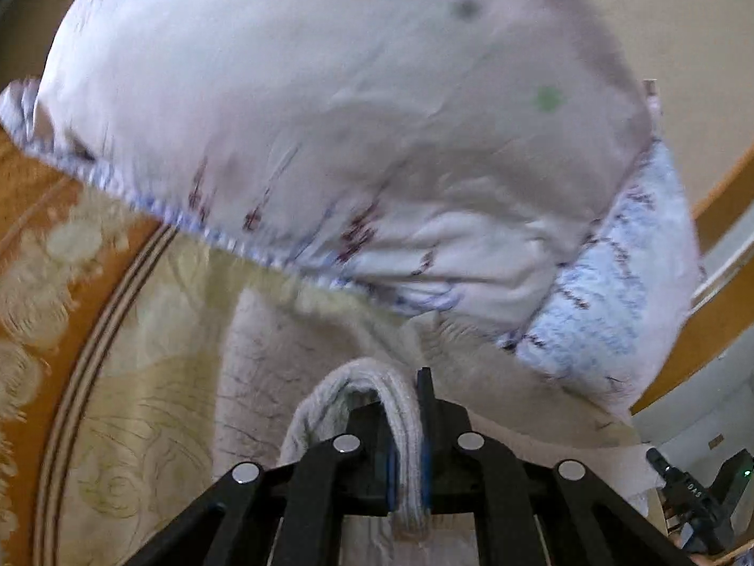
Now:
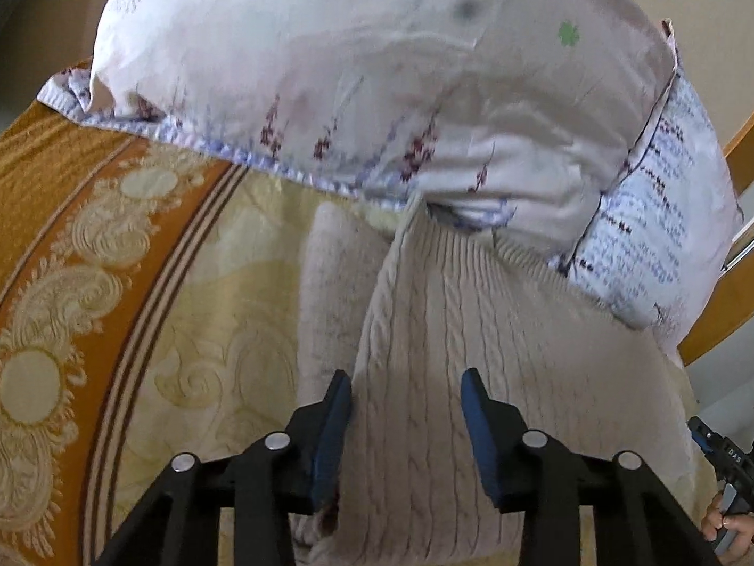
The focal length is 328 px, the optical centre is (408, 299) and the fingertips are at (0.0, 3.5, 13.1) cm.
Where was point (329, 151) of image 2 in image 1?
[260, 225]
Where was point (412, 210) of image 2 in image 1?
[350, 292]
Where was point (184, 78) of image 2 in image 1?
[112, 123]
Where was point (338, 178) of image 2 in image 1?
[271, 251]
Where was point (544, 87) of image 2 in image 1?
[513, 161]
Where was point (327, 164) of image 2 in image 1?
[258, 237]
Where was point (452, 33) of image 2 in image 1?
[411, 95]
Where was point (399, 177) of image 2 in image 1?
[336, 257]
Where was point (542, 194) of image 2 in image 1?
[494, 276]
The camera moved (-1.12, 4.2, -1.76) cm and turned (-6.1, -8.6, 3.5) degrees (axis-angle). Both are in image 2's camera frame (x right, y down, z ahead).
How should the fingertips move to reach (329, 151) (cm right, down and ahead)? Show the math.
Same point in image 1: (260, 225)
Lens distortion: too large to triangulate
Estimated depth: about 20.7 cm
Right of the camera: about -5.4 cm
Down from the camera: about -10.3 cm
Offset = (right, down, depth) - fingertips = (-5.4, -10.3, 20.7) - (0.0, 3.5, 13.1) = (-5.4, -13.8, 7.6) cm
Would closing now pinch that exact spot? no
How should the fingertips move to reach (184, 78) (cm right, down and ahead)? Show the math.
Same point in image 1: (112, 123)
Lens distortion: too large to triangulate
Estimated depth: about 13.7 cm
Right of the camera: about -14.5 cm
Down from the camera: about -14.3 cm
Offset = (right, down, depth) - fingertips = (-14.5, -14.3, 13.7) - (0.0, 3.5, 13.1) = (-14.5, -17.8, 0.6) cm
Would closing now pinch that exact spot? no
